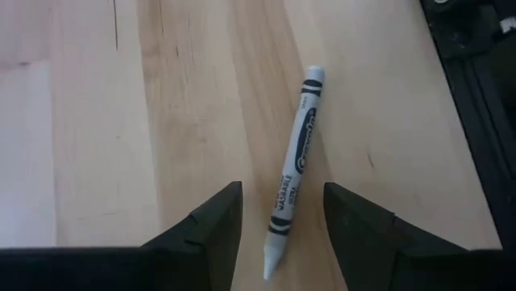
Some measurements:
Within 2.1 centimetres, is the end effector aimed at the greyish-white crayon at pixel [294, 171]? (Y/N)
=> Y
